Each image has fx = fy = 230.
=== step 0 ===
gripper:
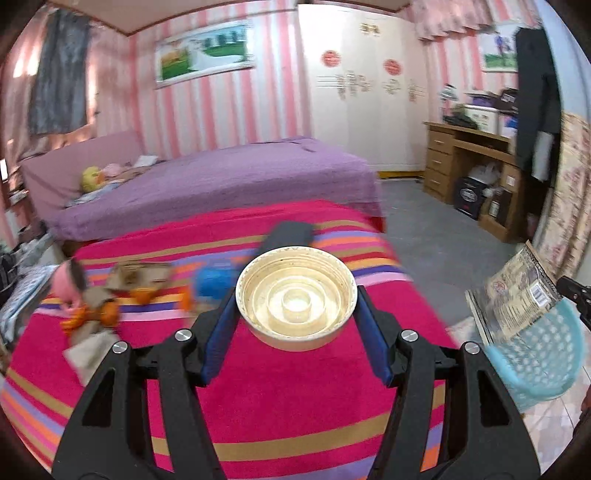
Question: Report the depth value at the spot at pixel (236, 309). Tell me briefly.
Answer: 104mm or so.

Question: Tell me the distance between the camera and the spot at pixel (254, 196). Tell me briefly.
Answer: About 1021mm from the camera.

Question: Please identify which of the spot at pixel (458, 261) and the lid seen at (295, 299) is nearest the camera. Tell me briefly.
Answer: The lid seen at (295, 299) is closer.

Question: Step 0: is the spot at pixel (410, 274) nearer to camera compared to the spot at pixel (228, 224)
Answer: No

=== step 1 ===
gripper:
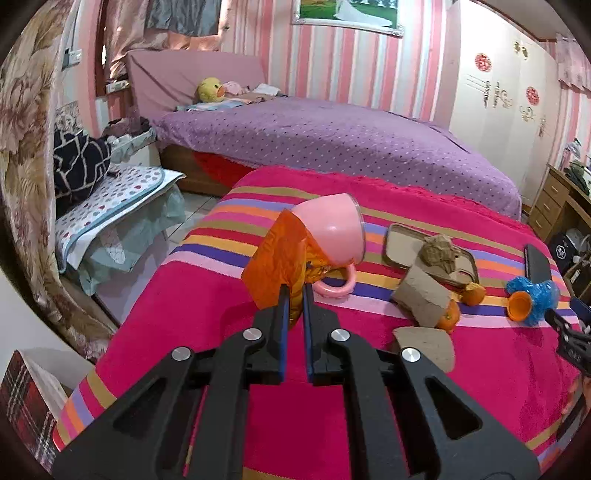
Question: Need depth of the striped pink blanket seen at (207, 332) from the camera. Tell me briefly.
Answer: About 176mm.

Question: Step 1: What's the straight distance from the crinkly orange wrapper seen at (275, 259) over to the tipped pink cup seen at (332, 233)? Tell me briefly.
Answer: Somewhere around 92mm.

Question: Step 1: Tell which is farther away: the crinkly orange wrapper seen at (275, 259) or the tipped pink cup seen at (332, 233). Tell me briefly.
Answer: The tipped pink cup, I'd say.

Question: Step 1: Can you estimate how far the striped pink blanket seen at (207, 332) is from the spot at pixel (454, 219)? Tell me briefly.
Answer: 401mm or so.

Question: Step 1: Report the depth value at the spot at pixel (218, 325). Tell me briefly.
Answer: The depth is 183mm.

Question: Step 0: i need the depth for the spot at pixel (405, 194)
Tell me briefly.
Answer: Its depth is about 2071mm.

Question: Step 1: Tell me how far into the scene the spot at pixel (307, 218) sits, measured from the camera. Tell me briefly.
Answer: It's 214mm away.

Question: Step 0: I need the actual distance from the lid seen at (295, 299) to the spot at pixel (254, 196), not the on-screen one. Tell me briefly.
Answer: roughly 946mm

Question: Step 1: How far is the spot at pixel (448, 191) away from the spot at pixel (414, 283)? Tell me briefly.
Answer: Roughly 893mm.

